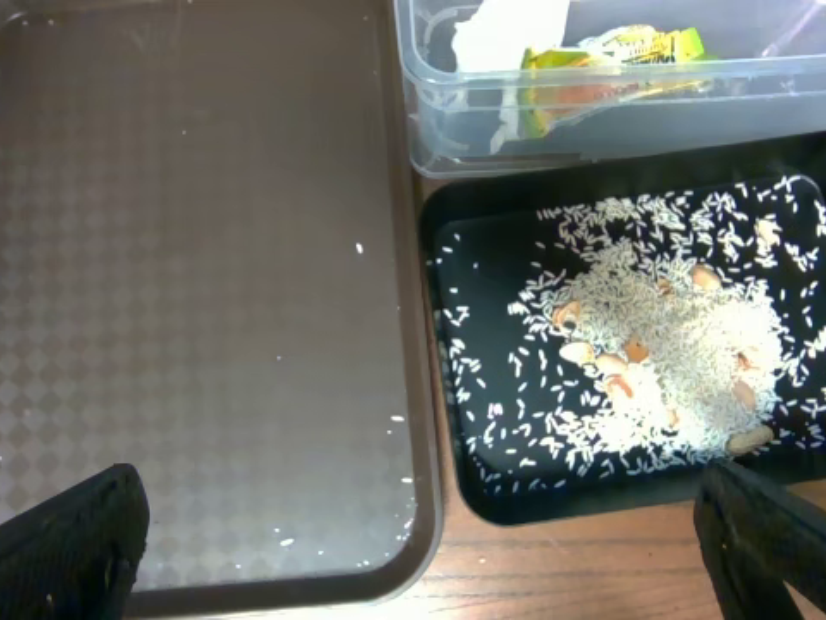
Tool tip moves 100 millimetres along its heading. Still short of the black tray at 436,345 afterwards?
Yes

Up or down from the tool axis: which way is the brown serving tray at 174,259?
Down

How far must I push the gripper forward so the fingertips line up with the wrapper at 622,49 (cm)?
Roughly 31 centimetres

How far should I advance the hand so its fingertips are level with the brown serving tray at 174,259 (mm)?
Roughly 257 millimetres

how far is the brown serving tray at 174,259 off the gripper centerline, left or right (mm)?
Left 149 millimetres

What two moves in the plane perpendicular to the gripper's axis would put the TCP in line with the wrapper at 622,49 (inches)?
Right 5 inches and up 3 inches

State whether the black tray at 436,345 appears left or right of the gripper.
Right

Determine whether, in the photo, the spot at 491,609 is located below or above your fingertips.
Below

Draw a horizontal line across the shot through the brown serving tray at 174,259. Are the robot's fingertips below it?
Yes

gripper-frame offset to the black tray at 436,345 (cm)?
Right 1 centimetre, down 9 centimetres and forward 22 centimetres

